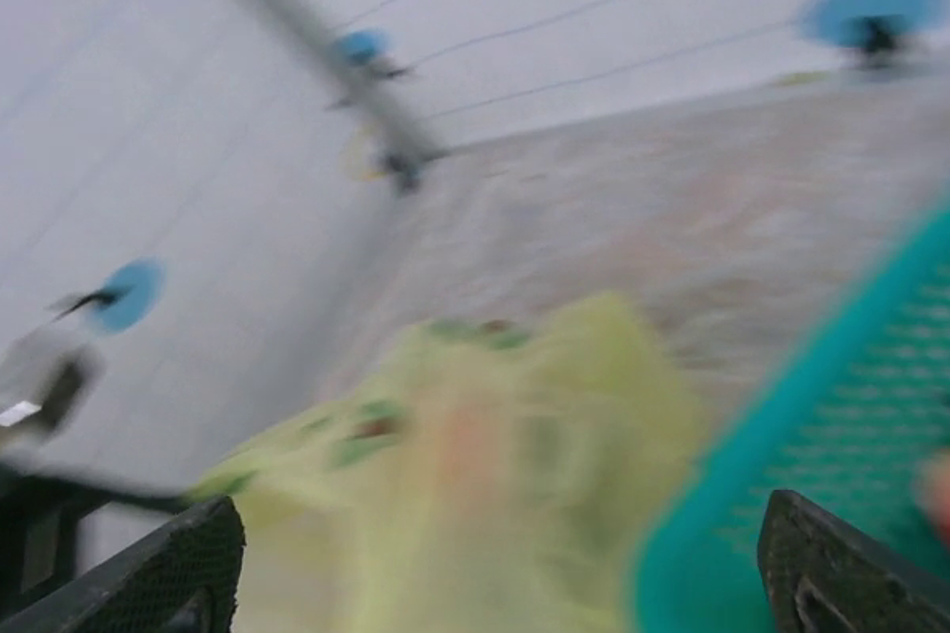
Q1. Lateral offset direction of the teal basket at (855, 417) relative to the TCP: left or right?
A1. right

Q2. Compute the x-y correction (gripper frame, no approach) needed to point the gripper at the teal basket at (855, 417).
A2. right by 5.6 inches and down by 3.0 inches

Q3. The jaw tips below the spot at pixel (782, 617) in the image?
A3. no

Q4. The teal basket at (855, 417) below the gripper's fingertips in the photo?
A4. no

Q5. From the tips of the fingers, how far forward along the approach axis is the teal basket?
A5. 5.2 inches

